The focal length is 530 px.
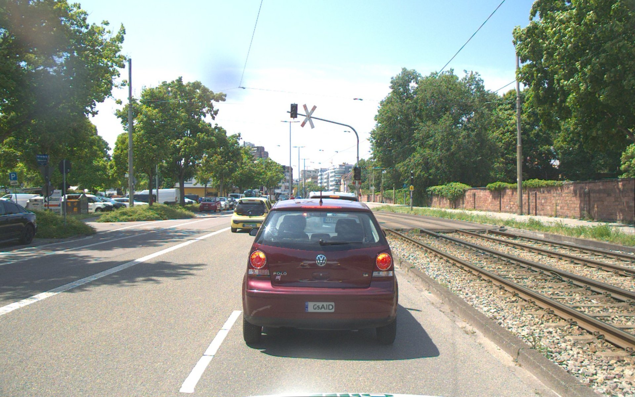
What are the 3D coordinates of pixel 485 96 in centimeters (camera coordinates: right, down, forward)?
(2226, -1294, 7327)

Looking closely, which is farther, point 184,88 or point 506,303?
point 184,88

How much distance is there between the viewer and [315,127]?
30.0 meters

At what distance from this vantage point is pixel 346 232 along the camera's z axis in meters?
5.56

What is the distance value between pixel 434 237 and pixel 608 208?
459 inches

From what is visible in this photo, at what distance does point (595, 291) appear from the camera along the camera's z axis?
9138mm

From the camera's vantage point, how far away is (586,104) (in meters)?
24.1

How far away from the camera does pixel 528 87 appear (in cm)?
2759

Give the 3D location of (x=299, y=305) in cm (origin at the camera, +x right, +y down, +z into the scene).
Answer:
(-22, 98, 497)

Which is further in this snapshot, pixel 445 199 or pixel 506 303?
pixel 445 199

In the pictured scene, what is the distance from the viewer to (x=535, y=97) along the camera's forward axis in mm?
27643

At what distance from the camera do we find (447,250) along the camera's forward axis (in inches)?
630

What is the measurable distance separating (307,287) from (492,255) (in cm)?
1050

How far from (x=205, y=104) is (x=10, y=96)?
103ft

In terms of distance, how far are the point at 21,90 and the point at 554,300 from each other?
18.8 meters

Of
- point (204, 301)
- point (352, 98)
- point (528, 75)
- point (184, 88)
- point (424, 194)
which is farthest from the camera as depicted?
point (424, 194)

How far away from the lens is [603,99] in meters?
20.5

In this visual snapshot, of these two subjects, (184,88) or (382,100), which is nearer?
(184,88)

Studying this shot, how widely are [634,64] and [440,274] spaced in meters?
14.0

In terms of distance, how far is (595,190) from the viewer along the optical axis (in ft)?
91.8

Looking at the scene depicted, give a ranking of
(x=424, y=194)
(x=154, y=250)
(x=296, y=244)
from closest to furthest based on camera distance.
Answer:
(x=296, y=244), (x=154, y=250), (x=424, y=194)

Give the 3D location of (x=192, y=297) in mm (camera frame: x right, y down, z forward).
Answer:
(-1931, 1452, 7928)

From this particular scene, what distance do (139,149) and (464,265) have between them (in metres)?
34.2
